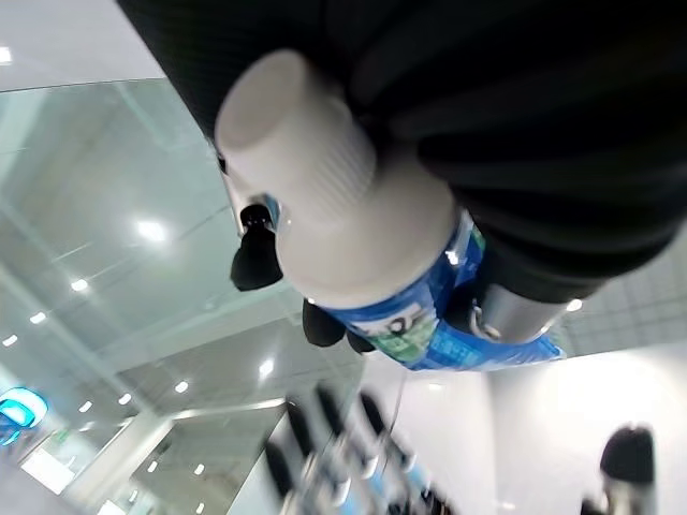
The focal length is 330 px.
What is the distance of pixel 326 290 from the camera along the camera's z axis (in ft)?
0.27

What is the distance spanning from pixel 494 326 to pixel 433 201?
5.1cm

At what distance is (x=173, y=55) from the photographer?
2.44 inches

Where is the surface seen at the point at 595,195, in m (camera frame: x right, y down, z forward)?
(0.038, -0.013, 0.052)

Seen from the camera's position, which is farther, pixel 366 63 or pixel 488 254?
pixel 488 254

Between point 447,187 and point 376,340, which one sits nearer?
point 447,187

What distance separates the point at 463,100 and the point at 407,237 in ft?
0.10

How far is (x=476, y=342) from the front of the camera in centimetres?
14.7

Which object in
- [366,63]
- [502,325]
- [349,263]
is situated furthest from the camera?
[502,325]

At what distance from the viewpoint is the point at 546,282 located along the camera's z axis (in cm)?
7.6

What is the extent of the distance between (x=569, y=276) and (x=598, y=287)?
1.3 centimetres

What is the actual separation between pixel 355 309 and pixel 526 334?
55mm

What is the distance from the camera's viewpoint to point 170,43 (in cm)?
6.0

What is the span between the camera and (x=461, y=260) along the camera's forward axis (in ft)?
0.33

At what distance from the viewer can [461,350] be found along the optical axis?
0.14 m

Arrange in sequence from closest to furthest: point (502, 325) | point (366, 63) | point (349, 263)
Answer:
point (366, 63)
point (349, 263)
point (502, 325)

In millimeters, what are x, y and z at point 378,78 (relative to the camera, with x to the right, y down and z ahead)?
(4, -33, 56)

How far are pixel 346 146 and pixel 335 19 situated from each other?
19 millimetres

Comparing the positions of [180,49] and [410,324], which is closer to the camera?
[180,49]

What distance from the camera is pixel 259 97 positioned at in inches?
2.37

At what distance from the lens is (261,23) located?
0.182 feet

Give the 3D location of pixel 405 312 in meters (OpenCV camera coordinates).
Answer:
(0.015, 0.010, 0.091)

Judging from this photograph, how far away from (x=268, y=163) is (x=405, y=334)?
0.07 metres
